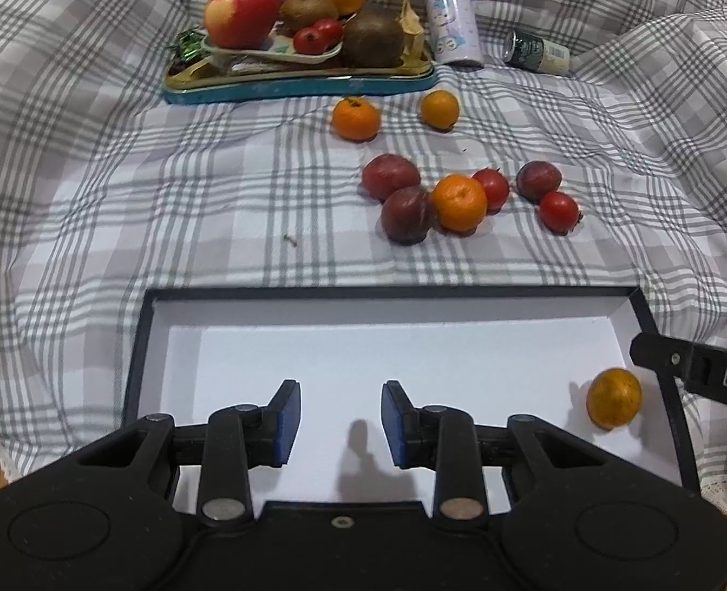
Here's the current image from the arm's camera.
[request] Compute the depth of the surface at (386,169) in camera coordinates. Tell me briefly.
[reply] About 29.1 cm.
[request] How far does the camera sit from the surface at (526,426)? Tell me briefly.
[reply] Maybe 9.3 cm.
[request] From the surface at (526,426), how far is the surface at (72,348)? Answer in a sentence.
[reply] I'd say 27.4 cm.
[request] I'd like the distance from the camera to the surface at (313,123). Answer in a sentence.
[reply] It's about 35.0 cm away.
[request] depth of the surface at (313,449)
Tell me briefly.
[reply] Roughly 21.2 cm from the viewpoint.
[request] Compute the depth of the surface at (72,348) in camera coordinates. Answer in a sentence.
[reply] That's 22.3 cm.
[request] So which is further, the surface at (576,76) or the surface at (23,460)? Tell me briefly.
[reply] the surface at (576,76)
